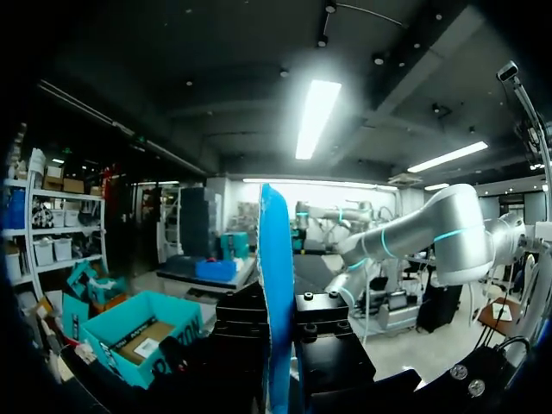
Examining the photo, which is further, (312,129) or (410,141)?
(410,141)

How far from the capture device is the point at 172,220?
3810 millimetres

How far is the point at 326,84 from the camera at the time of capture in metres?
1.353

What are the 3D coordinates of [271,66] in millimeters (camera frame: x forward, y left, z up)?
(1981, 188, 2112)

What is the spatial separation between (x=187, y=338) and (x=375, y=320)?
1.967 metres

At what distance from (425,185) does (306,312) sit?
324.64 inches

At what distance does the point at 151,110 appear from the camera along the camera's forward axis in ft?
7.163

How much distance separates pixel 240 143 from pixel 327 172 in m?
3.049

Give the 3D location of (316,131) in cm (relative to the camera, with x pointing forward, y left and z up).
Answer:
(244.2, -46.4, 120.0)

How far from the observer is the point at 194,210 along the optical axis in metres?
1.694

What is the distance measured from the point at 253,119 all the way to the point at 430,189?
716.5cm

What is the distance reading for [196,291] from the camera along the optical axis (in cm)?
164.8

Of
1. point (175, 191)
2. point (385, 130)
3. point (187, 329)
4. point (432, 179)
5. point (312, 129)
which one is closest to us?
point (187, 329)

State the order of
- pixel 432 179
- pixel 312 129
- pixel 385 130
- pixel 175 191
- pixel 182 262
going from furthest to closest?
1. pixel 432 179
2. pixel 175 191
3. pixel 385 130
4. pixel 312 129
5. pixel 182 262

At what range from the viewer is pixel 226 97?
7.924ft

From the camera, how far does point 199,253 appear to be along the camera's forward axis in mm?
1677

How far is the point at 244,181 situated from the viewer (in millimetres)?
6557

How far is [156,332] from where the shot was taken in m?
0.482

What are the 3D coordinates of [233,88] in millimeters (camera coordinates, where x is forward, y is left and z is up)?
(2353, 826, 2030)

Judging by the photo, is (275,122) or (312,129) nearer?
(312,129)

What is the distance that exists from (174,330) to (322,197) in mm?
6234

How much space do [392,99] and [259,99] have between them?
2075 millimetres

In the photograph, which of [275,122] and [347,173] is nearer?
[275,122]
